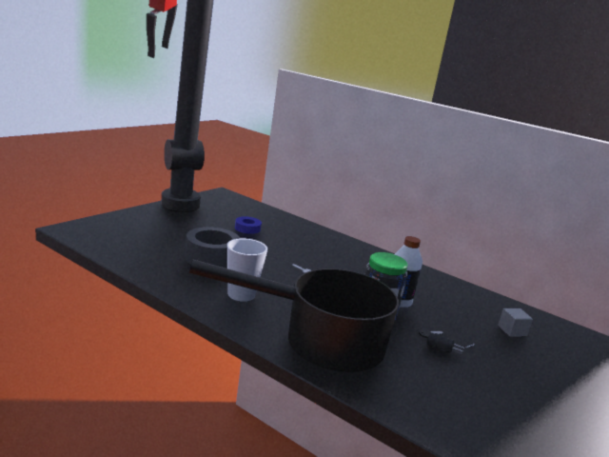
Question: From the camera's point of view, is the charger located at (443,344) more than 200 centimetres away? (yes/no)
Answer: No.

Question: From the camera's point of view, is the cup located at (245,265) more than 50 centimetres away? (yes/no)
Answer: Yes.

Question: From the camera's point of view, is the point at (410,163) more than 60 centimetres away? (yes/no)
Answer: Yes.

Question: From the camera's point of view, is the pot located at (322,327) more than 200 centimetres away? (yes/no)
Answer: No.

Question: From the camera's point of view, is the point at (287,293) more than 46 centimetres away? (yes/no)
Answer: Yes.

